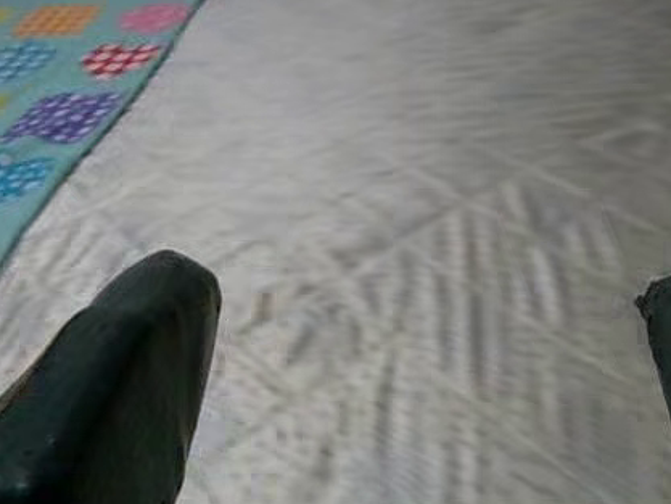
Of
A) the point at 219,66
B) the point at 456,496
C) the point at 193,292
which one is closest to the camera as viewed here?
the point at 193,292

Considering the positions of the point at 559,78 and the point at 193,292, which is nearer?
the point at 193,292

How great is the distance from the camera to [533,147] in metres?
0.78

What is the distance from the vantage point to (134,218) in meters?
0.75

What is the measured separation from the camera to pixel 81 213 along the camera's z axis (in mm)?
772

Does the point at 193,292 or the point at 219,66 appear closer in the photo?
the point at 193,292

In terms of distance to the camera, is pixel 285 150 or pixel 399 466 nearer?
pixel 399 466

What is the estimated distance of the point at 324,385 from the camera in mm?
542

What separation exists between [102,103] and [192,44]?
8.72 inches

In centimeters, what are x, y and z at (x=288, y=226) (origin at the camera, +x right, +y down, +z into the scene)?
(-4.9, -2.7, 71.1)

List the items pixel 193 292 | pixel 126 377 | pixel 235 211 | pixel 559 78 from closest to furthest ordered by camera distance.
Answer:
pixel 126 377, pixel 193 292, pixel 235 211, pixel 559 78

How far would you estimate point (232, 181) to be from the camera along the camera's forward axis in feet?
2.59

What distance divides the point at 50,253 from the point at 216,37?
21.64 inches

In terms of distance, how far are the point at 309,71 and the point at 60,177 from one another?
386 mm

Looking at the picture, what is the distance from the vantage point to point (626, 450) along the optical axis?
0.46 meters

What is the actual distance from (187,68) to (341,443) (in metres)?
0.73

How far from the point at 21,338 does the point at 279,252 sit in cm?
25.4

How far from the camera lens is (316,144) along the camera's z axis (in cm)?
83.4

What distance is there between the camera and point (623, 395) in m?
0.50

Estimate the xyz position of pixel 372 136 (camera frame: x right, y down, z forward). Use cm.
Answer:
(4.8, -14.8, 83.4)

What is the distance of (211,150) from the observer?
84.9 centimetres

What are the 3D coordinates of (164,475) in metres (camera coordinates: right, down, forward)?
(-0.021, 0.028, 0.082)

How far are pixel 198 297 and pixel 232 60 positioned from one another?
39.94 inches
